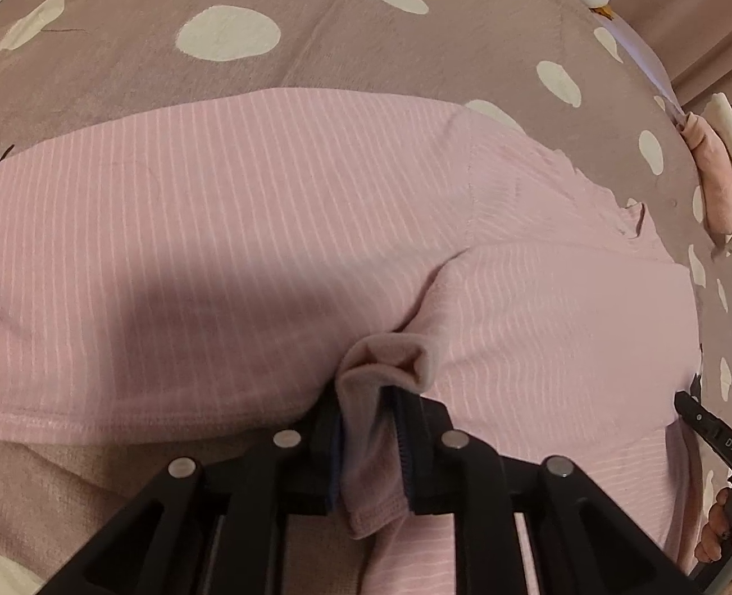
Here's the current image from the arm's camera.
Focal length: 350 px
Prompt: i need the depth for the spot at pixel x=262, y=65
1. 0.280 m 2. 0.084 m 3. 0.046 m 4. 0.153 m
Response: 4

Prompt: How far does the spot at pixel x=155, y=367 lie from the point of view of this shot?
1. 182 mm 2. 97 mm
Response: 2

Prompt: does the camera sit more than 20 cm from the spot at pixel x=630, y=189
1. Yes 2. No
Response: 1

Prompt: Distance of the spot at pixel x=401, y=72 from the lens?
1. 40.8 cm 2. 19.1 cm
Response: 2

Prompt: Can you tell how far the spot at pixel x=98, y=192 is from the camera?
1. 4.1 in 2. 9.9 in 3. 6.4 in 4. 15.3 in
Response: 1

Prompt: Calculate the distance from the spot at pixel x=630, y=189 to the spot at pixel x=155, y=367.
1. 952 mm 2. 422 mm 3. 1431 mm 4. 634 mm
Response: 2

